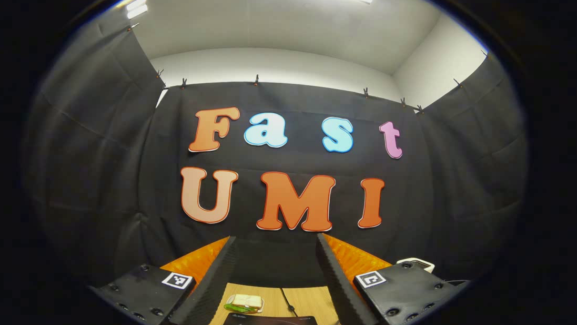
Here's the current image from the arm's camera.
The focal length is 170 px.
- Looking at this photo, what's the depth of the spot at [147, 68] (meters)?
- 0.718 meters.
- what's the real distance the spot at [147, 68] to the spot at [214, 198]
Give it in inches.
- 48.5 inches.
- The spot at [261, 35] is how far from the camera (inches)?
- 77.4 inches.
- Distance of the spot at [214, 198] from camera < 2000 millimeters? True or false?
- True.
